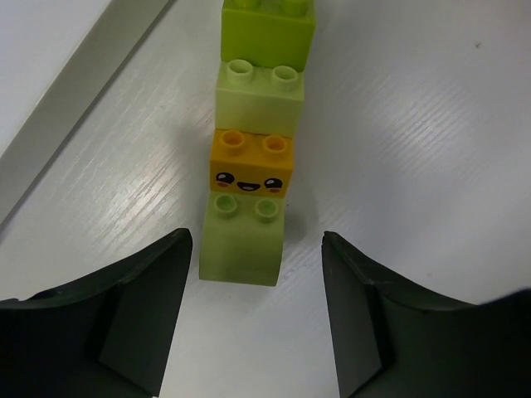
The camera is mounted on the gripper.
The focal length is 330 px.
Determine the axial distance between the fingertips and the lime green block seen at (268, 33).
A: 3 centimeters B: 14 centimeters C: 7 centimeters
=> A
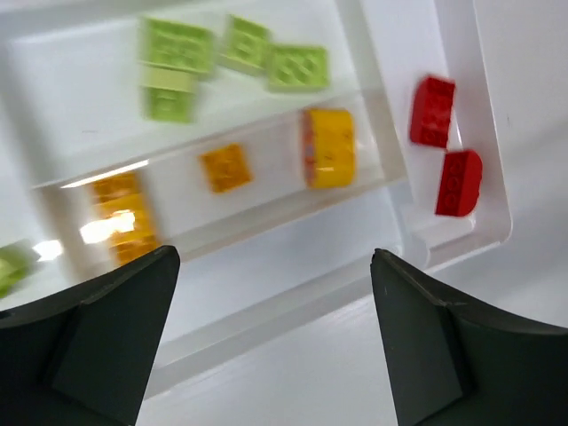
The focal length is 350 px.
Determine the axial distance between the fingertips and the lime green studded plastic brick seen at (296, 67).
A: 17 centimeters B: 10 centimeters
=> A
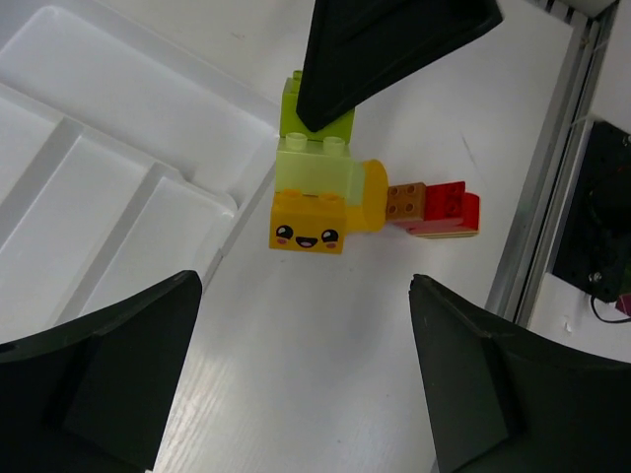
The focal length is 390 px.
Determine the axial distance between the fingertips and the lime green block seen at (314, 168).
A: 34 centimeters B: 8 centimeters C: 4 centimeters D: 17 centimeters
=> C
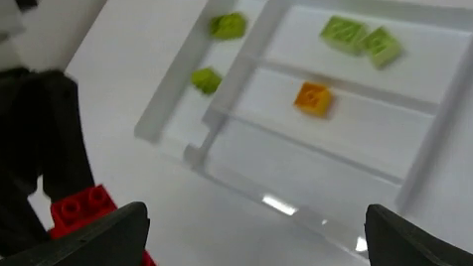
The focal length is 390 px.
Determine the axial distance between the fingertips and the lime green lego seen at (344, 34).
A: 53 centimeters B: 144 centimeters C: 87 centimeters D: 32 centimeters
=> D
